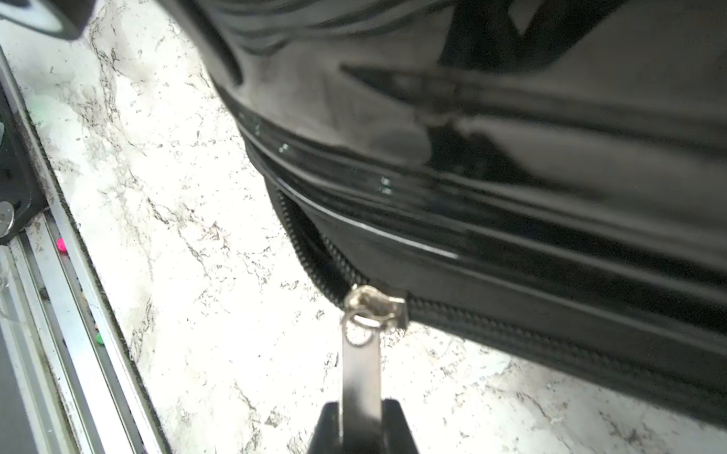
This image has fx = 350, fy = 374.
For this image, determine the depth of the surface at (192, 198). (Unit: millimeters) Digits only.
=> 256
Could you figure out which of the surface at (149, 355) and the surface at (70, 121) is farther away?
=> surface at (70, 121)
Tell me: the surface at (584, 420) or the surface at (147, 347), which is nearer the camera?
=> surface at (584, 420)
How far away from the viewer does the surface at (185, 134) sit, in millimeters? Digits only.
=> 269
